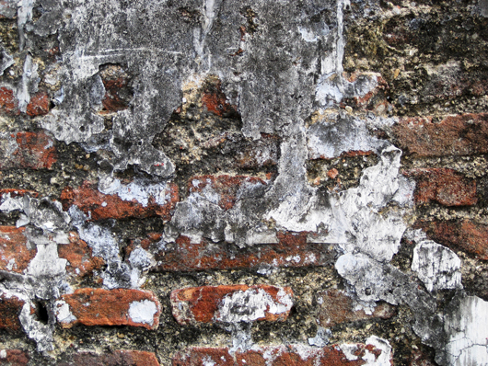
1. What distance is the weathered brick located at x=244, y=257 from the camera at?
610 mm
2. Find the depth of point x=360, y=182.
598 mm
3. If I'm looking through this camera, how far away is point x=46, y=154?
623 mm
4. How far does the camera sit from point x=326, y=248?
602 mm
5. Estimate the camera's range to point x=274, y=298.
607 mm
